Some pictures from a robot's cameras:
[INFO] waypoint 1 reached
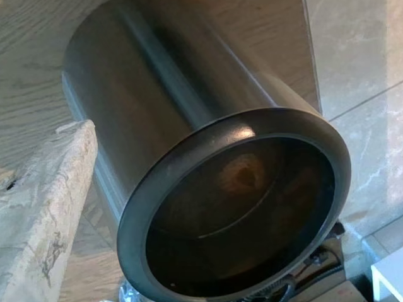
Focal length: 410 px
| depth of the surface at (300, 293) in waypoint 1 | 108 centimeters. |
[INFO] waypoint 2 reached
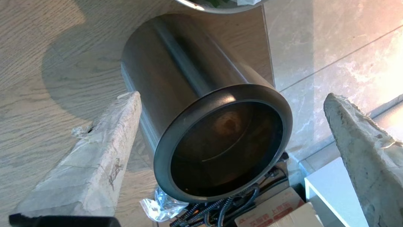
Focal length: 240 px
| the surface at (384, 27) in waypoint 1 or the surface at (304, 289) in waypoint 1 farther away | The surface at (304, 289) in waypoint 1. |
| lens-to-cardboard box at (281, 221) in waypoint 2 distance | 95 centimeters. |
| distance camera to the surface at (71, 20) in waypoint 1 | 50 centimeters. |
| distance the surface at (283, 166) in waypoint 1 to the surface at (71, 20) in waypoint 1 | 31 centimeters. |
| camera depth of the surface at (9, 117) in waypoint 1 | 54 centimeters. |
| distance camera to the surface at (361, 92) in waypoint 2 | 91 centimeters. |
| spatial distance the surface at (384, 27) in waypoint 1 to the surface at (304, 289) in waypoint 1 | 67 centimeters. |
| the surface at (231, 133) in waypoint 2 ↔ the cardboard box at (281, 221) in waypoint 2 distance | 73 centimeters. |
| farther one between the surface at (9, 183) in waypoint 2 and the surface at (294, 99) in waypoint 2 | The surface at (294, 99) in waypoint 2. |
